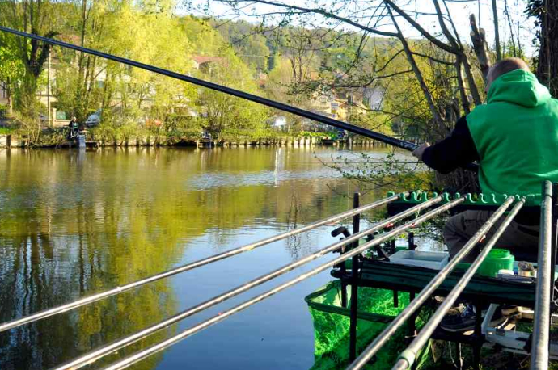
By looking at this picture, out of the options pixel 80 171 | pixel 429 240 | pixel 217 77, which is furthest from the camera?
pixel 217 77

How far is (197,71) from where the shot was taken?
57288 mm

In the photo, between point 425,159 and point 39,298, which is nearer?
point 425,159

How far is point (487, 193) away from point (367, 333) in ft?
3.98

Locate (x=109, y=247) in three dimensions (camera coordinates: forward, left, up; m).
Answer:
(12.39, 2.81, -1.04)

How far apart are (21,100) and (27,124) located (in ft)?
7.89

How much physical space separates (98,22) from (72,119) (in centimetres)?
515

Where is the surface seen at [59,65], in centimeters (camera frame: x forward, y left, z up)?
(3972, 1163, 633)

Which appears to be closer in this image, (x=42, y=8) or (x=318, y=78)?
(x=318, y=78)

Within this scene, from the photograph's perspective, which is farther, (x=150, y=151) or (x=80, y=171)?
(x=150, y=151)

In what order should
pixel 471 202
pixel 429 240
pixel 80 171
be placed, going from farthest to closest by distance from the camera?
pixel 80 171
pixel 429 240
pixel 471 202

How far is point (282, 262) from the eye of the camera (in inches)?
452

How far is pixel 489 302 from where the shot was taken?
3667mm

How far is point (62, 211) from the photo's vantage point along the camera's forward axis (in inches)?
640

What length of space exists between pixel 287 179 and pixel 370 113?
14.9 meters

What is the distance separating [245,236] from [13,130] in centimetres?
2461

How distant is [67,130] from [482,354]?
1334 inches

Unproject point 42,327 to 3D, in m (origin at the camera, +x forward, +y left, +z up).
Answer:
(8.01, 2.52, -1.53)

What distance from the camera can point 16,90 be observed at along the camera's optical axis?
3772 centimetres

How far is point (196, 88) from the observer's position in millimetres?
44082

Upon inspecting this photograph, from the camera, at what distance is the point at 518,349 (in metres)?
4.18

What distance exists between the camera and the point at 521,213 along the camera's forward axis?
3984 millimetres

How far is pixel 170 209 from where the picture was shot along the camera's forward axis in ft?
55.2
